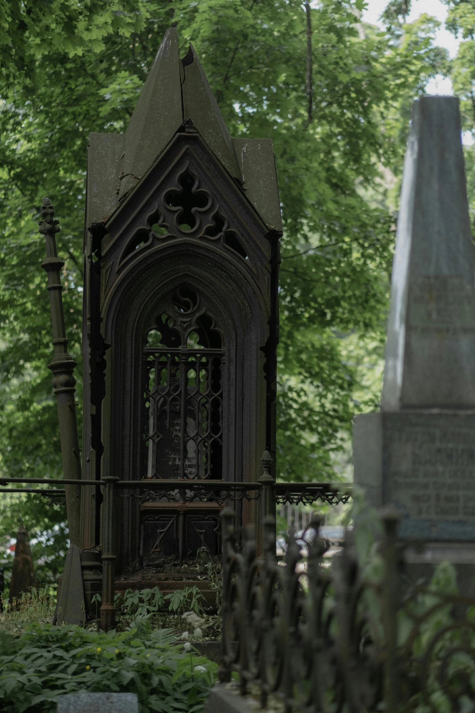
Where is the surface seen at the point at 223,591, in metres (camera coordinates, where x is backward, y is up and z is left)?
(-4.67, -1.21, 0.07)

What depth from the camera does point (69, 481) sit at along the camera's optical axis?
25.9 feet

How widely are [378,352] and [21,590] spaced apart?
11.1m

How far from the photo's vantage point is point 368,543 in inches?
154

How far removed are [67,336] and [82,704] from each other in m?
10.7

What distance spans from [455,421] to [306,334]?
1104 centimetres

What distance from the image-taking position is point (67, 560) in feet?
27.6

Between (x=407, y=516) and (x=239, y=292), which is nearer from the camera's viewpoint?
(x=407, y=516)

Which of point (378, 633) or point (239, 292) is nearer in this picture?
point (378, 633)

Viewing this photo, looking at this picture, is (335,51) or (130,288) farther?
(335,51)

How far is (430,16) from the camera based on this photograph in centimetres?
1727

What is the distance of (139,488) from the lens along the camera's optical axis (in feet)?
28.7

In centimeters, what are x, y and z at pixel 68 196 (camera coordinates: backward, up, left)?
(-1475, 259, 274)

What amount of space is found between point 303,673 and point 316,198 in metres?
12.1

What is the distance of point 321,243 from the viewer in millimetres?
15875

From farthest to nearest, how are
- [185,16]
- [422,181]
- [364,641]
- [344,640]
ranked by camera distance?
[185,16], [422,181], [364,641], [344,640]

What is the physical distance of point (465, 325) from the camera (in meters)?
4.69

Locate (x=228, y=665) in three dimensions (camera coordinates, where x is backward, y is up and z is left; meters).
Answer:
(-4.55, -1.55, 0.05)

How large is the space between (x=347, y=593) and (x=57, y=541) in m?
12.2

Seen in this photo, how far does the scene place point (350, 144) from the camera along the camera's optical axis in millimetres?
16032

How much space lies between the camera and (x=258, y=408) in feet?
29.7

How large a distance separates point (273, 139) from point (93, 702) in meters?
11.5

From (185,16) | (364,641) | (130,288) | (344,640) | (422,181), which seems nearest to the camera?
(344,640)
